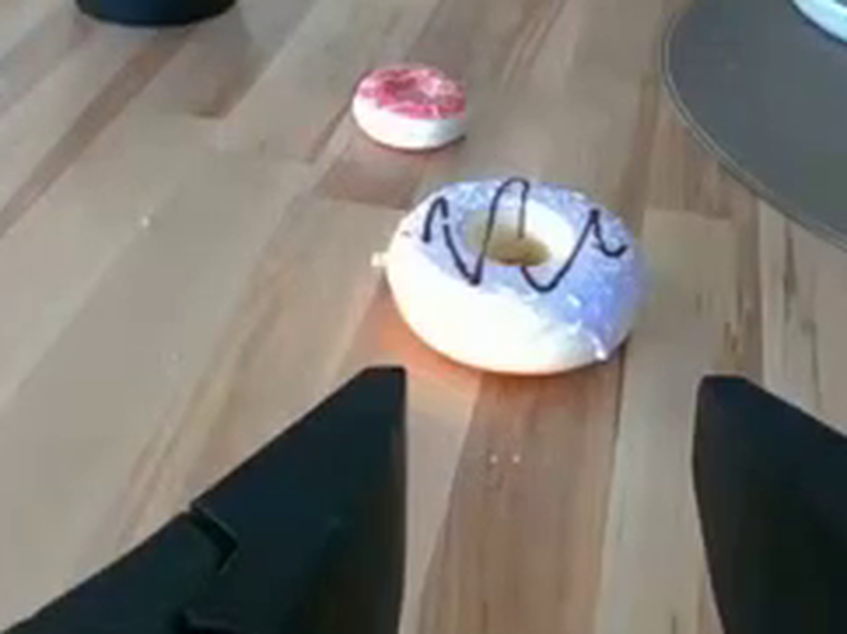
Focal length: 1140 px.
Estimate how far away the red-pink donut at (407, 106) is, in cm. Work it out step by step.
True size ≈ 4.7 cm
Edge pixels: (355, 106), (463, 106)
Size in the image = 463 − 355 = 108 px
Distance from the camera = focal length × true size ÷ size in the image = 1140 × 4.7 ÷ 108 = 49.6 cm
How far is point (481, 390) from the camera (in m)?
0.367
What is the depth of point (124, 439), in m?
0.338
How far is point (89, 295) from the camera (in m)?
0.394
